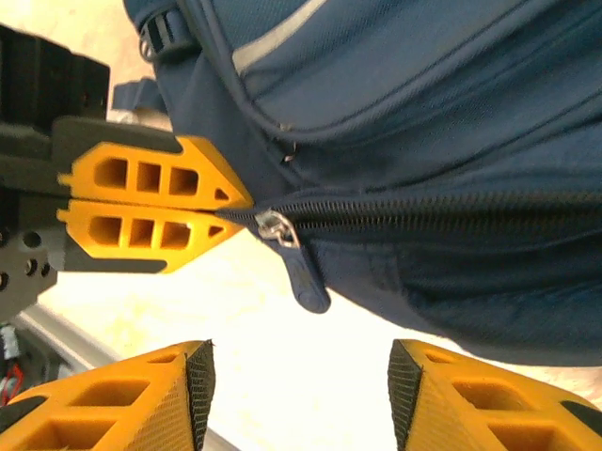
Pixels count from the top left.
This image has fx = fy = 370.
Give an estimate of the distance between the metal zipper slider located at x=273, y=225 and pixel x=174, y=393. I'd say 7.1 cm.
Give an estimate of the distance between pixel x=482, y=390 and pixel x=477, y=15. I'd say 9.2 cm.
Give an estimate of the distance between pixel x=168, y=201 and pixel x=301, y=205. I'd say 4.9 cm.
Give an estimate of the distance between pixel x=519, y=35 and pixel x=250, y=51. I'd say 9.5 cm.
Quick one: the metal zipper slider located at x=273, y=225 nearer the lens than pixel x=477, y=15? No
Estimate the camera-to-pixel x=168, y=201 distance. Estimated at 13.3 cm.
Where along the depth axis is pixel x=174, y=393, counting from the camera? 6.8 cm.
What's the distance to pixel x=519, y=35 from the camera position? It's about 9.2 cm away.
